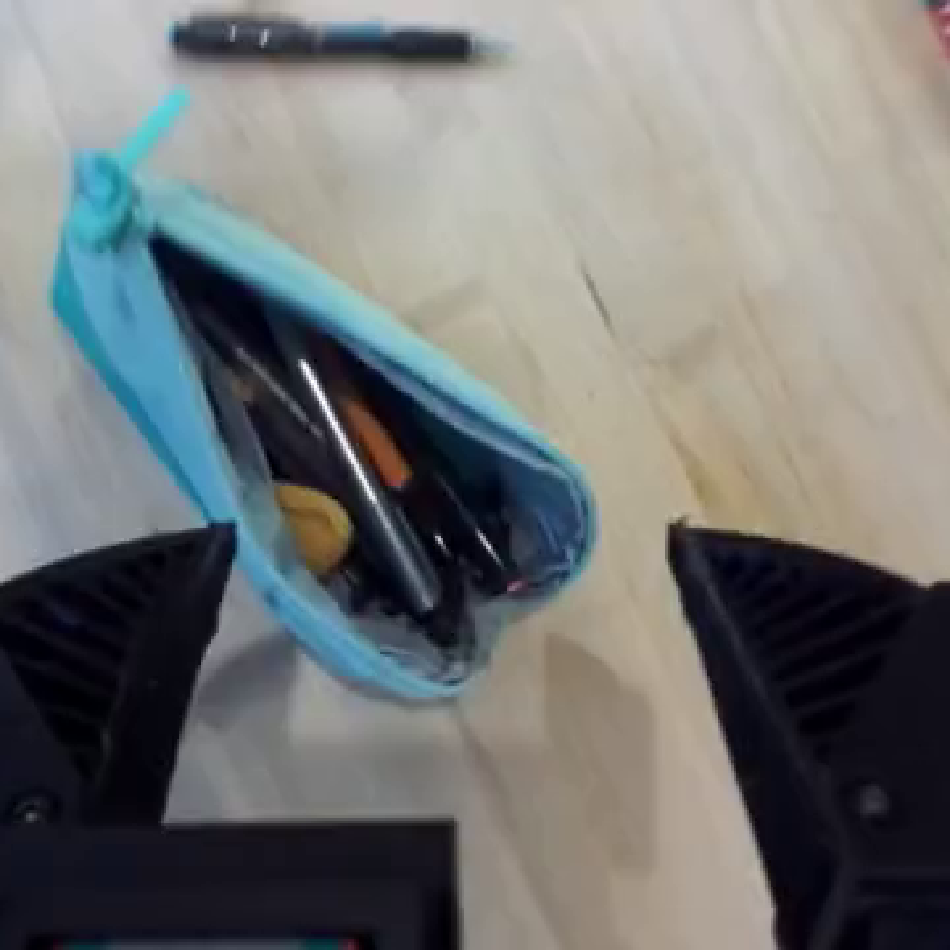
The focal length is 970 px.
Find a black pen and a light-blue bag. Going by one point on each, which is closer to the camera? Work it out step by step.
Black pen: at (249, 38), depth ≈ 41.2 cm
Light-blue bag: at (125, 325), depth ≈ 34.4 cm
Comparison: 34.4 < 41.2
Closer: light-blue bag
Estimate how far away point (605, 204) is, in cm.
43.5
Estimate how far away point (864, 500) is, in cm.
43.0
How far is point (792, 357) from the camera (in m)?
0.437
